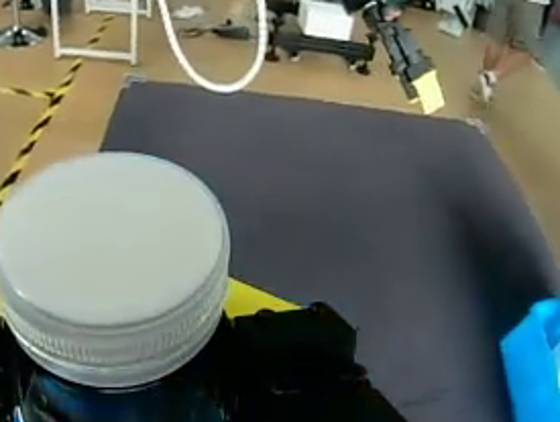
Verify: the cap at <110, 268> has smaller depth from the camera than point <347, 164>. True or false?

True

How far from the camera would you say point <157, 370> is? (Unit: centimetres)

It's about 7.6 cm away.

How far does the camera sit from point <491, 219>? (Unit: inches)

About 23.9 in.

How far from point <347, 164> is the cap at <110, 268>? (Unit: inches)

My estimate is 22.2 in.

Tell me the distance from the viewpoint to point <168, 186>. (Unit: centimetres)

About 8.1 cm.

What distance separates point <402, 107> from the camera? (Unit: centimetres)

Estimated at 236.5 cm.

